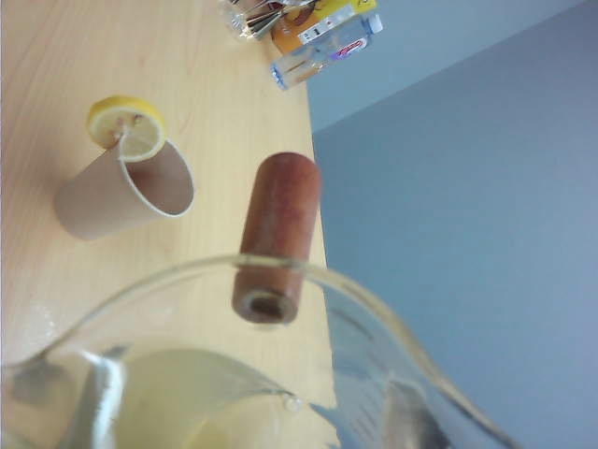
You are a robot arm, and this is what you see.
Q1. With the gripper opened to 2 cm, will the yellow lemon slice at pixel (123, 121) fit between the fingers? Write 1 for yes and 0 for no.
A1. 0

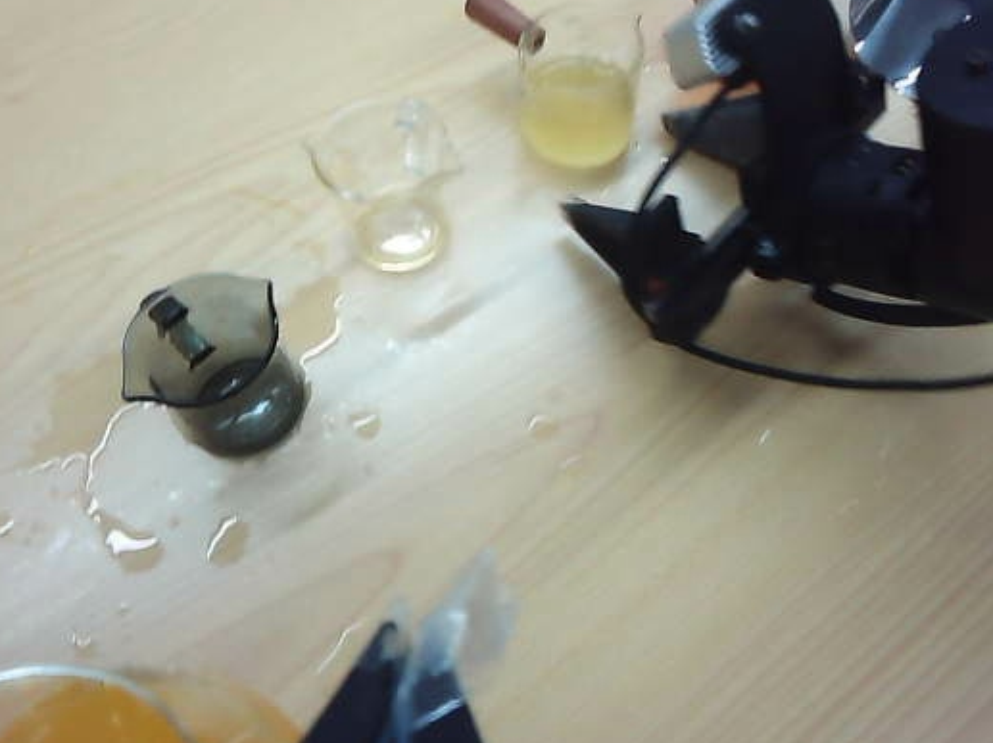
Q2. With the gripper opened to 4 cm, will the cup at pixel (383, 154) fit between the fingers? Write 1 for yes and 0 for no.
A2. 0

